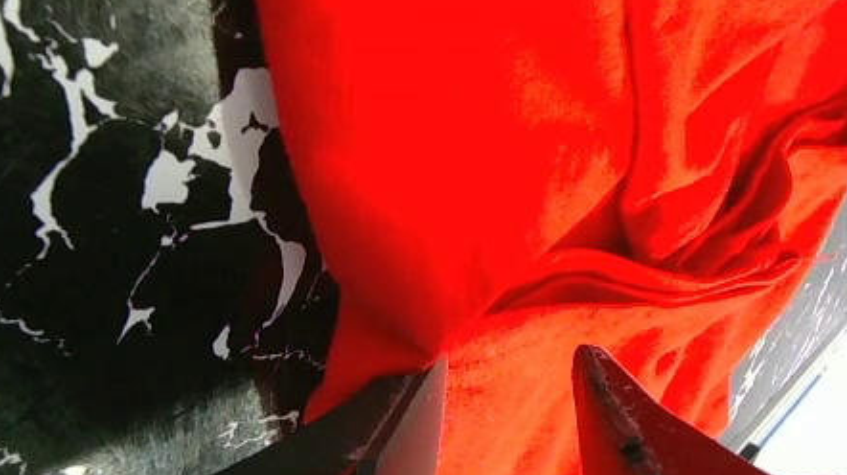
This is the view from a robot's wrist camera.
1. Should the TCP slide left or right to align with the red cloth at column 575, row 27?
From what I can see, right.
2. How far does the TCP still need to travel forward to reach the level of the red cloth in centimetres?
The red cloth: 2.5 cm.
